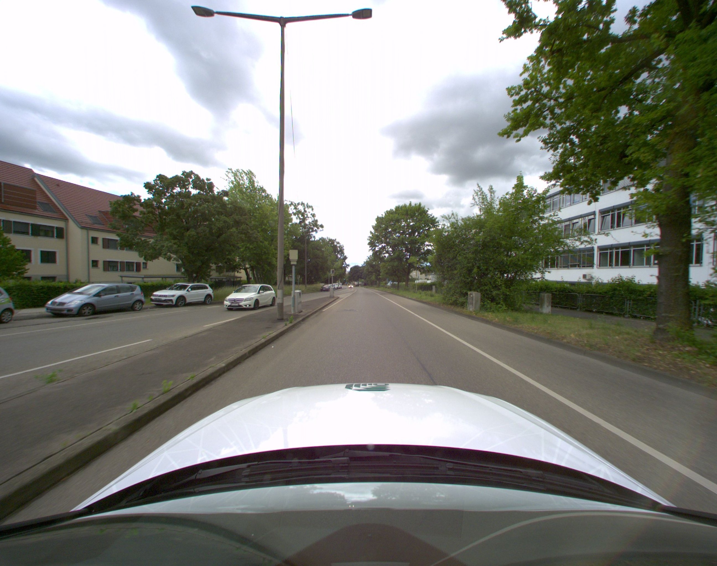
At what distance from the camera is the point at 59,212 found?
31040mm

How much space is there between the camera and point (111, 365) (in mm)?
4649

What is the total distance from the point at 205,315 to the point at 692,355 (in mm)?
15878

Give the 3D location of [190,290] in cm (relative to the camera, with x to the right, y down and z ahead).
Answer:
(-1248, 65, 1932)

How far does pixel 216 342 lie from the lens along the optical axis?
6.46 meters

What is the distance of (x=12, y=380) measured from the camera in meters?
4.29

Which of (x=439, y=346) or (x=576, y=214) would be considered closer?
(x=439, y=346)

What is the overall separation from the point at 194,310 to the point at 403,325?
1256cm

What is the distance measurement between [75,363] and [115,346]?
4.81ft

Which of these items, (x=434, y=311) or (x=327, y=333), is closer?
(x=327, y=333)

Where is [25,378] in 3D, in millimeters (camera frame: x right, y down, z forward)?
(-5610, 1590, 4448)

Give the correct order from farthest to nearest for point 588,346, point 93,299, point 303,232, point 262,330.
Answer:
point 303,232 > point 93,299 > point 262,330 > point 588,346

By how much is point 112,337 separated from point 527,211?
18.0 m

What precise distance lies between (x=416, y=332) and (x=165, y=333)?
7.84 m

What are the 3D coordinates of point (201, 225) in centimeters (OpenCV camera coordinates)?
(-1299, -439, 2148)

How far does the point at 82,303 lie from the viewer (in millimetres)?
12964

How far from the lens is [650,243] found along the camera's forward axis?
5.91m

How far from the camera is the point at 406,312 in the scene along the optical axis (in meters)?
13.6

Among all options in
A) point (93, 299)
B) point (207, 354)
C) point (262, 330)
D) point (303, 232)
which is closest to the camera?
point (207, 354)

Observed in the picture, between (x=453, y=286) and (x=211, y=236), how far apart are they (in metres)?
20.5

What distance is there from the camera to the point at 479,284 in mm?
13843

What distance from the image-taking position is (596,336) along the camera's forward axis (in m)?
6.35

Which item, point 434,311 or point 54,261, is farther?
point 54,261
